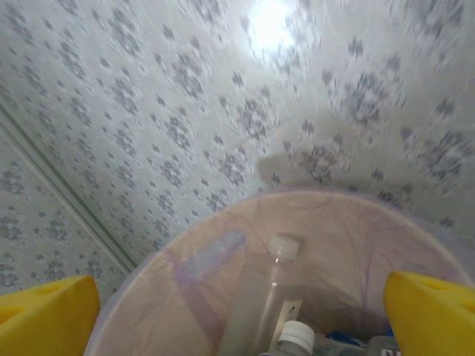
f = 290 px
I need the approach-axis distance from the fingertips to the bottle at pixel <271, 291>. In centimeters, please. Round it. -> 13 centimeters
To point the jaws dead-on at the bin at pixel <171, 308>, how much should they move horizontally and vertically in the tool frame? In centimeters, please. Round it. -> Left by 7 centimeters; down by 17 centimeters
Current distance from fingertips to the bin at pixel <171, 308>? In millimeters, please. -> 235 millimeters
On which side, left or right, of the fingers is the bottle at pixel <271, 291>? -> Right
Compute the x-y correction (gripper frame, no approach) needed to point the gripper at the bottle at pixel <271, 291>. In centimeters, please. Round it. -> Right by 3 centimeters; down by 14 centimeters
